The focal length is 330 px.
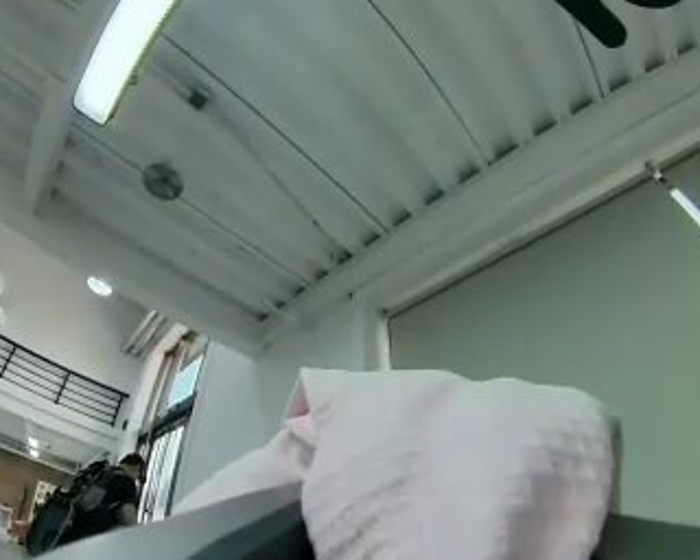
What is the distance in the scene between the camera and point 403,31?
127.7 centimetres

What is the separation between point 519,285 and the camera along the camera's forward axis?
1577 mm

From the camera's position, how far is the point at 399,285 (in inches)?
80.00

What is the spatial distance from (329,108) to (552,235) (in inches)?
52.11

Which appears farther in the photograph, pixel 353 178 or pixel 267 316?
pixel 267 316

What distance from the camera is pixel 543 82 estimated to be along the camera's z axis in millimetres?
1369

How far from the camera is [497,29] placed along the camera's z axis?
122.4 centimetres

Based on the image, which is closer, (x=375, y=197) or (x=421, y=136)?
(x=421, y=136)

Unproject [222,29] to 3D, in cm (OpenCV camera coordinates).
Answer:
(-58.3, -111.9, 127.5)

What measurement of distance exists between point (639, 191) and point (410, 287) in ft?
4.615

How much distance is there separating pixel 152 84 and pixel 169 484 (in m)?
4.563

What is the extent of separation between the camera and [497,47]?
4.211 ft

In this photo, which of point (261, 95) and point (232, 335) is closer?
point (261, 95)

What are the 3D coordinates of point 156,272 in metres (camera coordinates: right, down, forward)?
(-1.424, -0.075, 2.293)

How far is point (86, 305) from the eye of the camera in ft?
20.954

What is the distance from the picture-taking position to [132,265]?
2.174m

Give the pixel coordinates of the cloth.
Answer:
[436, 537]

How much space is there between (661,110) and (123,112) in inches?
108.08
